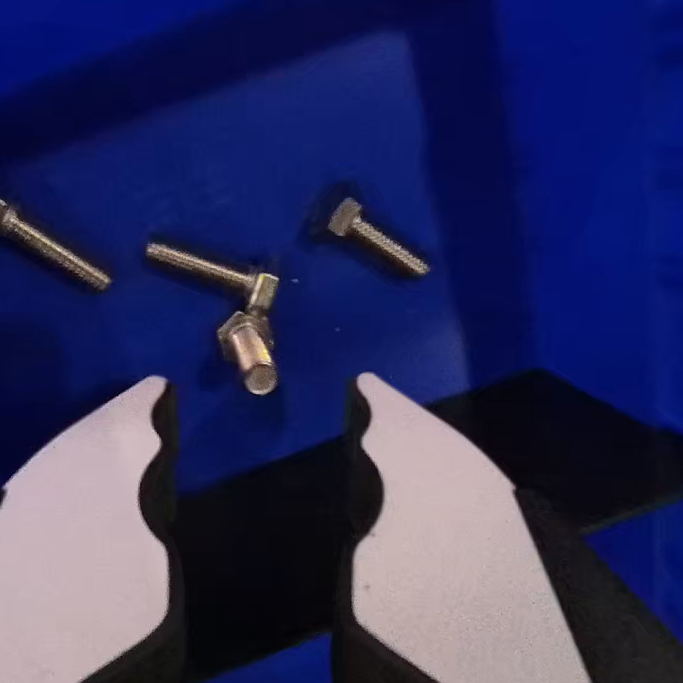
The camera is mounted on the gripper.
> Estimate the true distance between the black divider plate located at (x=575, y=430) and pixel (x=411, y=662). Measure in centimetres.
12.6
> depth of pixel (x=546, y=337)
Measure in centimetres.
20.2
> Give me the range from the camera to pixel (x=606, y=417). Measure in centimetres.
17.8
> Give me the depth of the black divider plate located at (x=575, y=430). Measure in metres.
0.176
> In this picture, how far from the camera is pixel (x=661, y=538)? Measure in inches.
7.3
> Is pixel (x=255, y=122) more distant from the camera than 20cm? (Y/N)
N.
